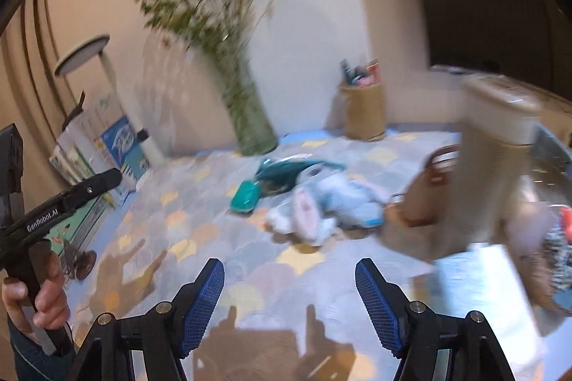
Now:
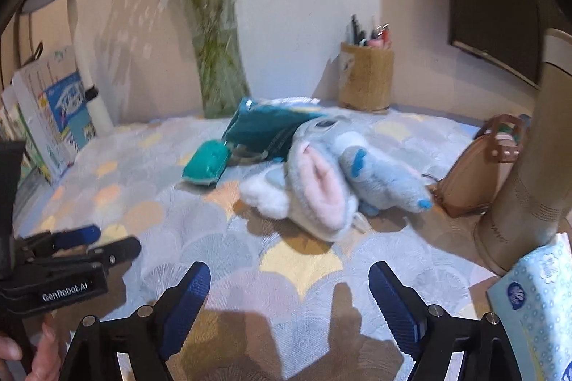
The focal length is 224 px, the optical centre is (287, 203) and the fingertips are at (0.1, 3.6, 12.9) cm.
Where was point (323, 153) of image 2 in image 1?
[310, 194]
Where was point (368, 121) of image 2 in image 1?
[363, 150]
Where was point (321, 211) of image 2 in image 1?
[305, 230]
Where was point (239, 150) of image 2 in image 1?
[267, 185]
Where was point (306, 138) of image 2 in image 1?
[301, 184]
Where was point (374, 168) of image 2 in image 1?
[341, 201]
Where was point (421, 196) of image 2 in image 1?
[371, 217]
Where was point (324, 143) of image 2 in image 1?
[312, 186]
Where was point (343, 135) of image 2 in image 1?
[324, 180]
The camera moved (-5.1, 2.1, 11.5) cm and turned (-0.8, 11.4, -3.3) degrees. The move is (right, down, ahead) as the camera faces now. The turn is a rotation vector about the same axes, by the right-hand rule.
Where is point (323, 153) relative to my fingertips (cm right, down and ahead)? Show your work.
In image 1: (310, 194)
Lens distortion: small
Corrected for the turn = (310, 194) rotated by (0.8, -11.4, 3.3) degrees = (266, 191)
Disparity in x = 266 − 323 = -57 px
Pixels from centre = 266 − 287 = -21 px
Depth = (focal length × move right − pixels from centre × move ahead) ÷ disparity = (224 × (-5.1) − (-21) × 11.5) ÷ (-57) = (-1142.4 − (-241.5)) ÷ (-57) = -900.9 ÷ (-57) = 15.8 cm
Right of the camera ≈ 2.6 cm
Down from the camera ≈ -3.7 cm
Offset = (right, down, depth) − fingertips = (2.6, -3.7, 15.8) − (0.1, 3.6, 12.9) = (2.5, -7.3, 2.9) cm
Would the fingertips close on that exact spot? no
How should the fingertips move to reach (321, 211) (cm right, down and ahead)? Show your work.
In image 1: (305, 230)
Lens distortion: small
Corrected for the turn = (305, 230) rotated by (0.8, -11.4, 3.3) degrees = (259, 227)
Disparity in x = 259 − 321 = -62 px
Pixels from centre = 259 − 287 = -28 px
Depth = (focal length × move right − pixels from centre × move ahead) ÷ disparity = (224 × (-5.1) − (-28) × 11.5) ÷ (-62) = (-1142.4 − (-322)) ÷ (-62) = -820.4 ÷ (-62) = 13.2 cm
Right of the camera = (x − centre x) × depth ÷ focal length = (321 − 287) × 13.2 ÷ 224 = 2.0 cm
Down from the camera = (y − centre y) × depth ÷ focal length = (211 − 203) × 13.2 ÷ 224 = 0.5 cm
Offset = (right, down, depth) − fingertips = (2.0, 0.5, 13.2) − (0.1, 3.6, 12.9) = (1.9, -3.1, 0.3) cm
Would the fingertips close on that exact spot? no
